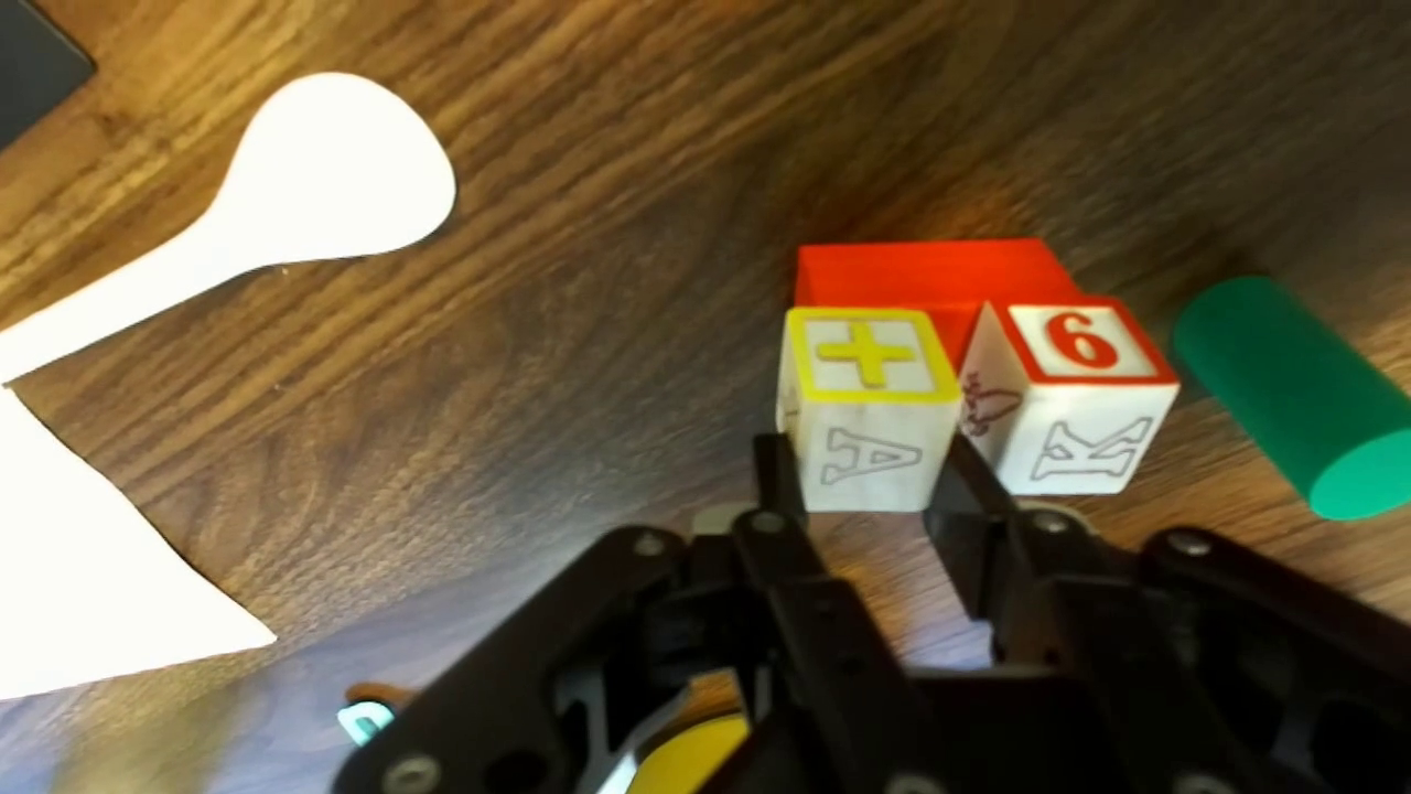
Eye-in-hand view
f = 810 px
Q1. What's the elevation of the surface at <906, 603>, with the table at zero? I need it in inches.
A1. 0.0 inches

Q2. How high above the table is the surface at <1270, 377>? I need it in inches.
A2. 1.3 inches

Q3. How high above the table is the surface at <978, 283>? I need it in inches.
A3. 0.9 inches

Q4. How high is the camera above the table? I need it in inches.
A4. 6.7 inches

